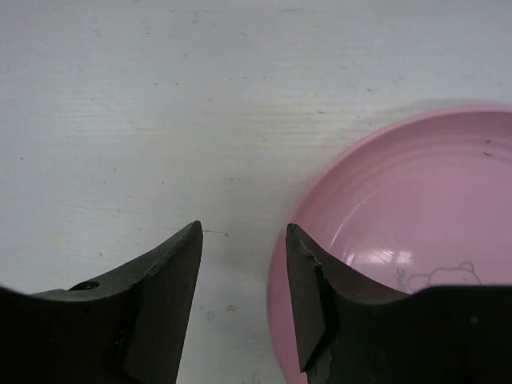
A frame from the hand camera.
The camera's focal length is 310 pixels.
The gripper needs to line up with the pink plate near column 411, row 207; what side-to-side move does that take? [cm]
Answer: Right: 9.1cm.
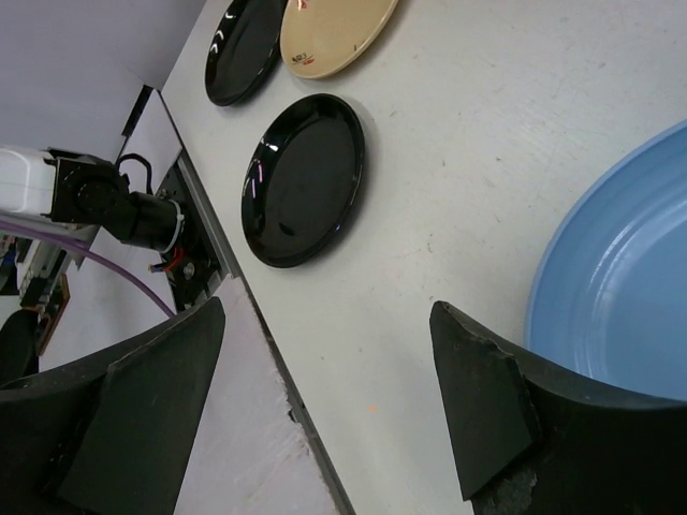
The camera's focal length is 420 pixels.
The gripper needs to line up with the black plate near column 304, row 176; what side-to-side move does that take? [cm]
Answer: Left: 2.9cm.
